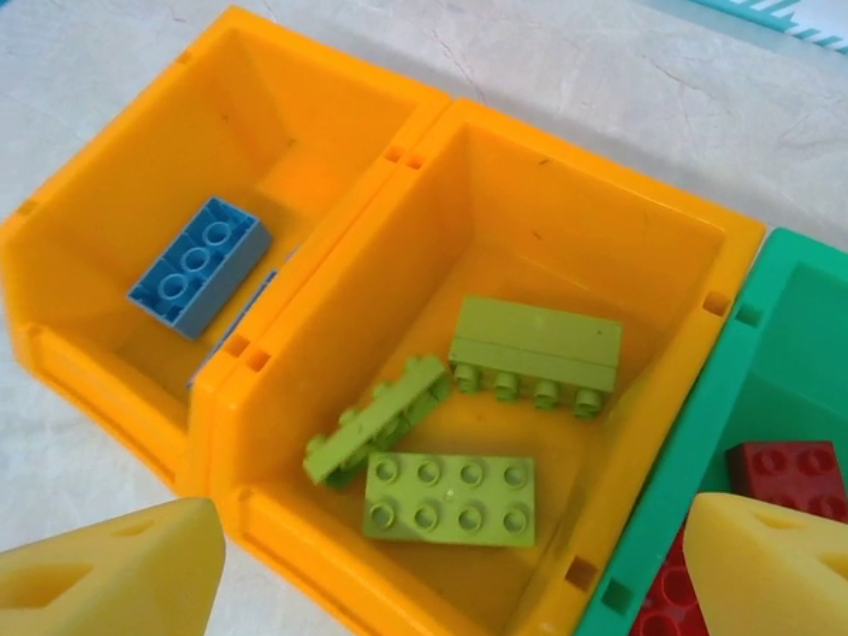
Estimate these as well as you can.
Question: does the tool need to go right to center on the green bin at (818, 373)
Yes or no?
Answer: Yes.

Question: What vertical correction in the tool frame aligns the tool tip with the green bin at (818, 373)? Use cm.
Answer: 3.7 cm down.

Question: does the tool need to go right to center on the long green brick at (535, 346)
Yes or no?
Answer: Yes.

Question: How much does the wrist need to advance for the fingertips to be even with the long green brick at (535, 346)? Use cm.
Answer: About 12.1 cm.

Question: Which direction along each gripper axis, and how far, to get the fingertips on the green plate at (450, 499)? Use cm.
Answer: 0.1 cm to the right / 7.9 cm down / 8.7 cm forward.

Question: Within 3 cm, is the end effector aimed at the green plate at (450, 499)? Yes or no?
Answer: No.

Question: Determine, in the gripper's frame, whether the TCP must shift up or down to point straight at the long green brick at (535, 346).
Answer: Down.

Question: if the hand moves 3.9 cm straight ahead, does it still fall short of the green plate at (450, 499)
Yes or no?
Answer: Yes.

